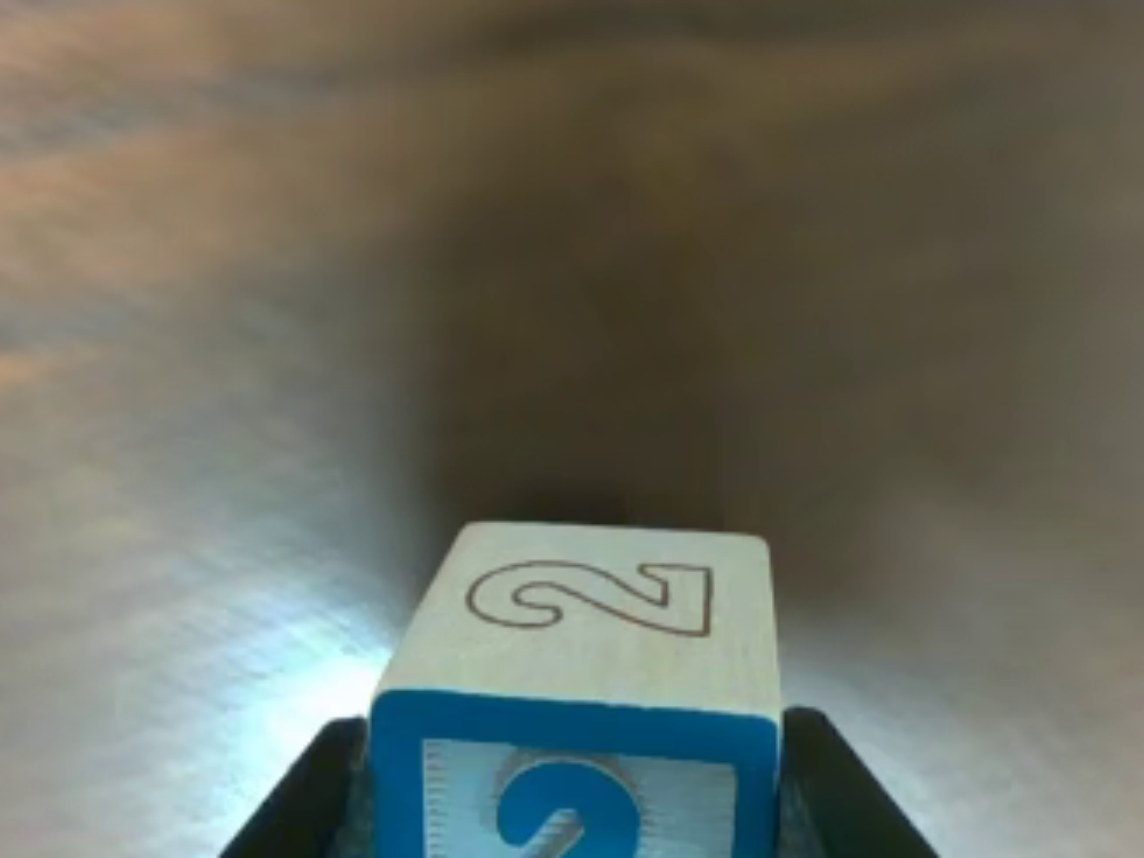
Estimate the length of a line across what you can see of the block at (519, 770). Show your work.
True span ≈ 2.9 cm
Opposite edges: (373, 764), (775, 781)
Span in pixels = √((775 - 373)² + (781 - 764)²) = 402 px
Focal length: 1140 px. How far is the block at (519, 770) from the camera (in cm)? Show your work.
Distance from the camera = focal length × true span / span in pixels = 1140 × 2.9 / 402 = 8.2 cm
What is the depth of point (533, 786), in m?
0.081
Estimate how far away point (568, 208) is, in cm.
11.3
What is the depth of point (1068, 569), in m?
0.113
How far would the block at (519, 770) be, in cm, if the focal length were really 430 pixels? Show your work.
Distance from the camera = focal length × true span / span in pixels = 430 × 2.9 / 402 = 3.1 cm
